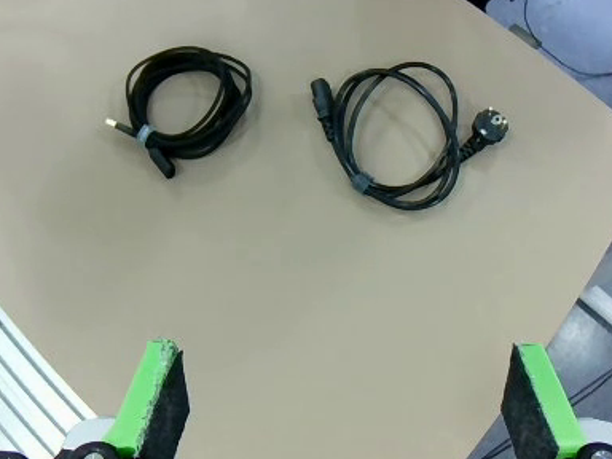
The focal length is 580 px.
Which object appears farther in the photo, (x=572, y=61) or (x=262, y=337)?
(x=572, y=61)

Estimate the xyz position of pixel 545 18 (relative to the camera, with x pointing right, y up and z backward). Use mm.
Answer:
(793, 697, -1717)

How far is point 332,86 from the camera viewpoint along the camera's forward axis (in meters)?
0.588

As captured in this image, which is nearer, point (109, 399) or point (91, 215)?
point (109, 399)

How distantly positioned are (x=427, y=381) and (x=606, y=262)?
36.80 inches

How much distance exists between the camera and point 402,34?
2.014 feet

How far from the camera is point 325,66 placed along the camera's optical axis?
596 millimetres

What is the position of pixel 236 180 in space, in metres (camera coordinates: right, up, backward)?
(-0.067, 0.046, -0.553)

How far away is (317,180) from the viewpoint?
1.824 feet

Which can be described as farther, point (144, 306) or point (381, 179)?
point (381, 179)

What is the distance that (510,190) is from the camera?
1.834 ft

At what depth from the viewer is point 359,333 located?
512 millimetres

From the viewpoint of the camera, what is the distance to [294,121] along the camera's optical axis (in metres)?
0.575

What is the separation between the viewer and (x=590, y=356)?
4.553ft

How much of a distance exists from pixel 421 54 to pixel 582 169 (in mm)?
216

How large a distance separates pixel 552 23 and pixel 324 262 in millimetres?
1591

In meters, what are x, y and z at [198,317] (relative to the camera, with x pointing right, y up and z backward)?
(-0.097, -0.080, -0.511)

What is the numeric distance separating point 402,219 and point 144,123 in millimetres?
271

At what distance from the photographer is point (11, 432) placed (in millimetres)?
604

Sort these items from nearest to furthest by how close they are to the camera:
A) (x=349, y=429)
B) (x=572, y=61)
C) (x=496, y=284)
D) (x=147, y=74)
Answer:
(x=349, y=429) < (x=496, y=284) < (x=147, y=74) < (x=572, y=61)

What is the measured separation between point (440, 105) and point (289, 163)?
172mm

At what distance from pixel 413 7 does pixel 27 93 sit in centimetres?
44.8

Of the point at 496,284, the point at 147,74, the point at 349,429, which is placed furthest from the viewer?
the point at 147,74
